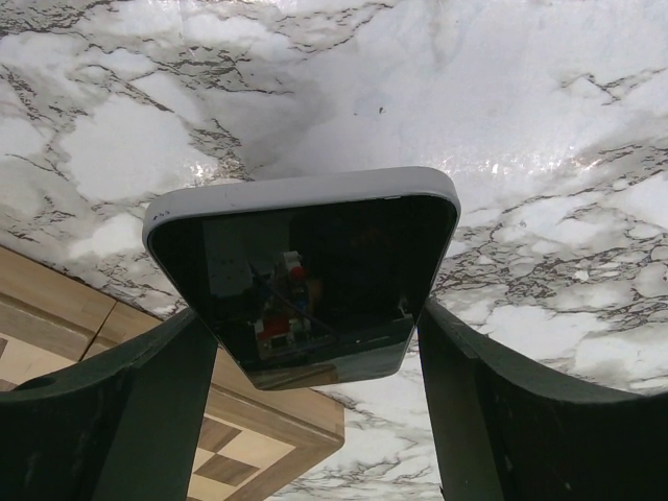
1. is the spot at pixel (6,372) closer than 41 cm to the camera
yes
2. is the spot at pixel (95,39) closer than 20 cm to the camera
yes
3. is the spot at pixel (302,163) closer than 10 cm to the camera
no
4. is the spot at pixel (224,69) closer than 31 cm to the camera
yes
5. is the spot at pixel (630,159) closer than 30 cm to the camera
yes
